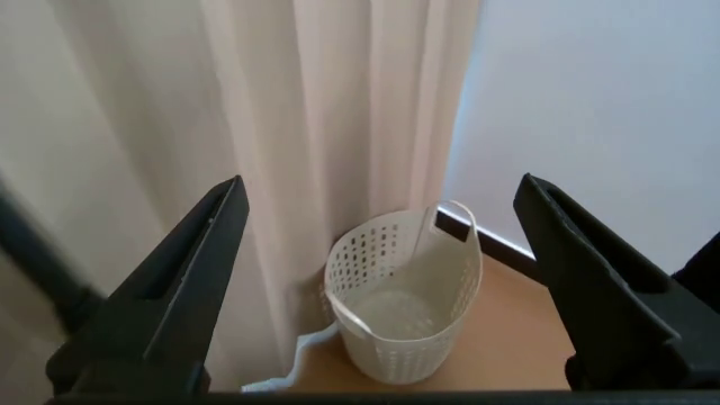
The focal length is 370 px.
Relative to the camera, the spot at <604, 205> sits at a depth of 39.7 in.
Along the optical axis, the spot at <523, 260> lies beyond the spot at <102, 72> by 32.5 in.
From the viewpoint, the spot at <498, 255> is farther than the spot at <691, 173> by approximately 19.7 in.
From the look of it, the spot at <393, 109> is 34.9 in from the camera.
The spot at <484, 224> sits 51.9 in from the camera.
